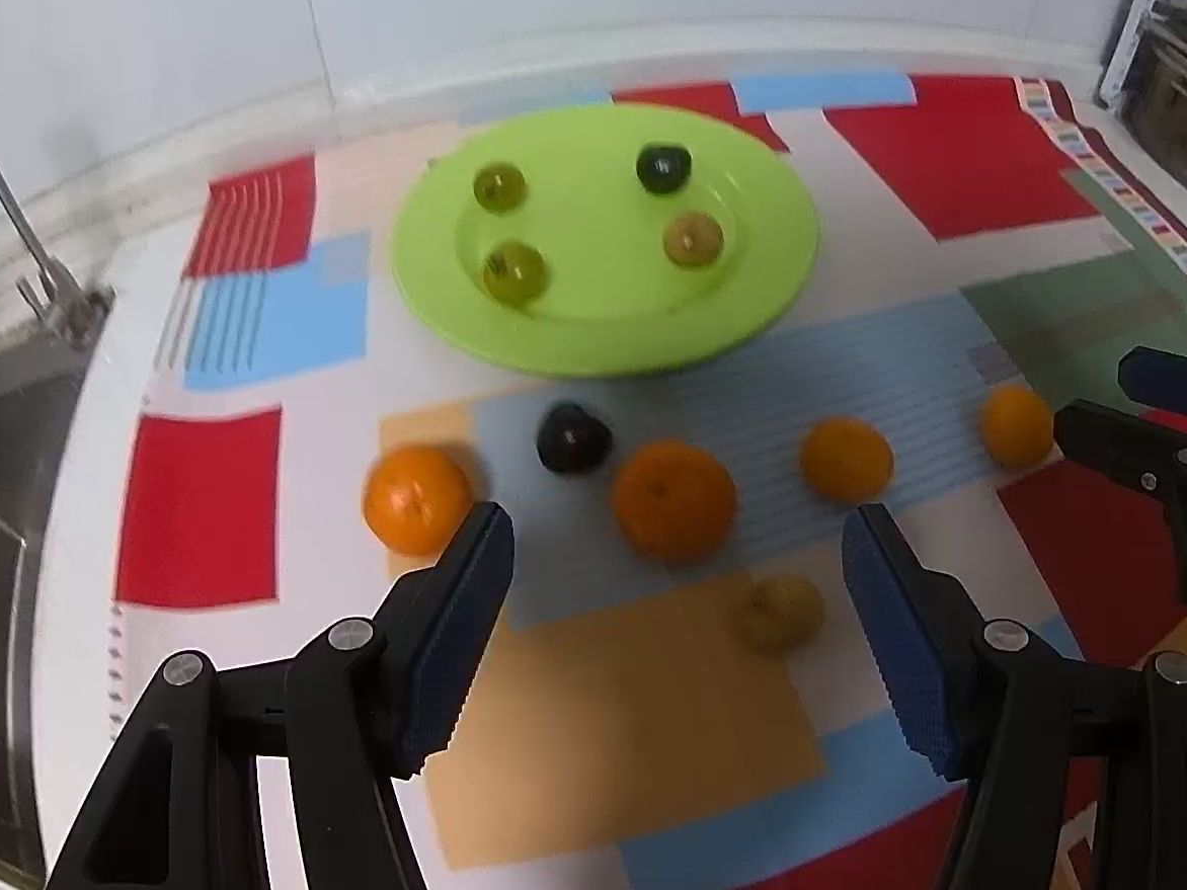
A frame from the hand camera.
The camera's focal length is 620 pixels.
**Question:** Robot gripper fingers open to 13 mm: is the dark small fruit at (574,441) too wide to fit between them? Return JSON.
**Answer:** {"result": true}

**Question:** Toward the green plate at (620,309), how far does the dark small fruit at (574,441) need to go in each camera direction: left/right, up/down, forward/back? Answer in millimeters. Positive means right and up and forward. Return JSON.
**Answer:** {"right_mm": 11, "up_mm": 51, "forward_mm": 62}

